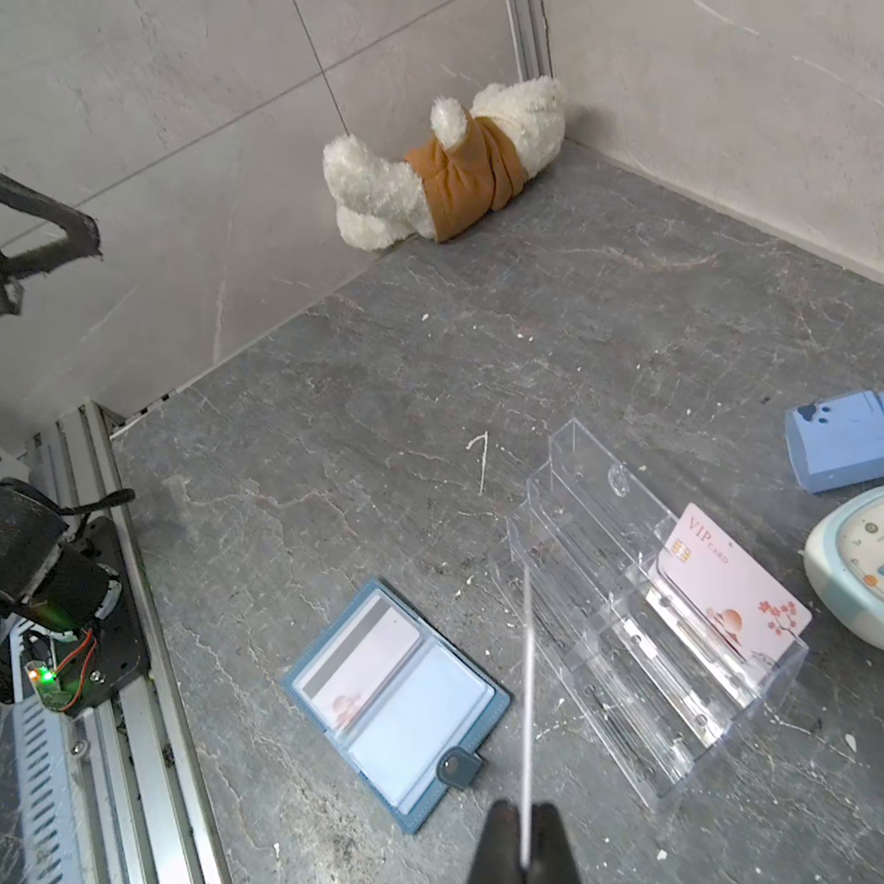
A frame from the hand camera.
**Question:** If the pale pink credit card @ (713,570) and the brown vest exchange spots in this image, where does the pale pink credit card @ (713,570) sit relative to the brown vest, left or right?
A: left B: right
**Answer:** A

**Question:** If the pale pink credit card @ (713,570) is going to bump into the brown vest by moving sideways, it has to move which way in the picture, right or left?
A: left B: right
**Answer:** A

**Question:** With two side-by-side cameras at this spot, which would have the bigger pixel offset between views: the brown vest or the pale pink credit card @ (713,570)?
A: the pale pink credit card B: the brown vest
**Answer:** A

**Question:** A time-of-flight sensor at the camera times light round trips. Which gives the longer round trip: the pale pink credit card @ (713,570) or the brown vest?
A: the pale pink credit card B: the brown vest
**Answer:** B

